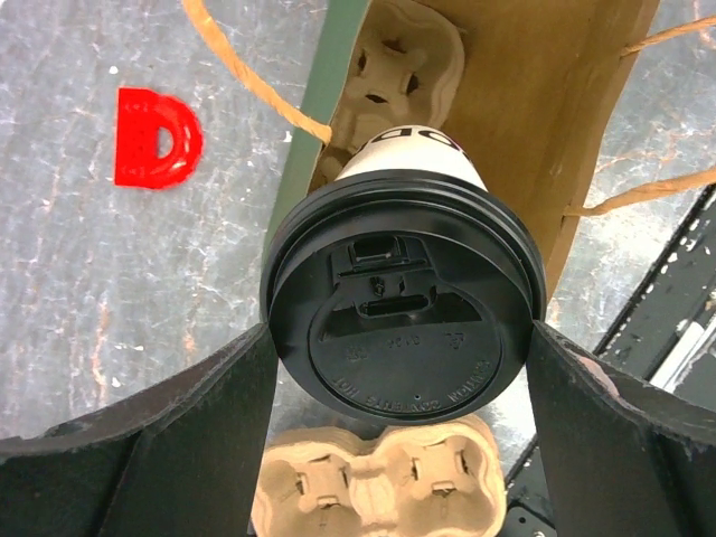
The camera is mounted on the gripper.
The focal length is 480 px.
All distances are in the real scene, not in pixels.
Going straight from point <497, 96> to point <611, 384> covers 326 mm.
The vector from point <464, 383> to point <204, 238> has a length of 410 mm.
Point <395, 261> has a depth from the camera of 127 mm.
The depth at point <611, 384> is 89 mm.
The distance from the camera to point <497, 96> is 368 mm.
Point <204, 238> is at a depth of 507 mm.
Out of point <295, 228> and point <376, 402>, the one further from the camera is point <376, 402>.
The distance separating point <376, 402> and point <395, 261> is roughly 52 mm.
